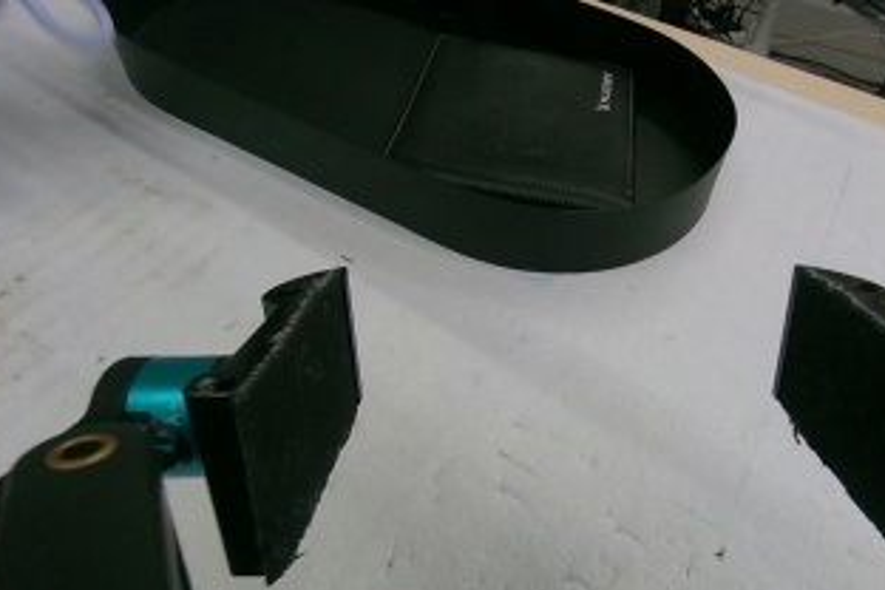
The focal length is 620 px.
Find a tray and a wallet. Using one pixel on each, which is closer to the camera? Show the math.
Tray: pixel (557, 231), depth ≈ 21.0 cm
Wallet: pixel (529, 120), depth ≈ 26.8 cm
Compare the depths: 21.0 < 26.8
Closer: tray
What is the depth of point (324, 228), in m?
0.23
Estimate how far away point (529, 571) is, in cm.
15.8
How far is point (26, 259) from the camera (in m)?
0.21
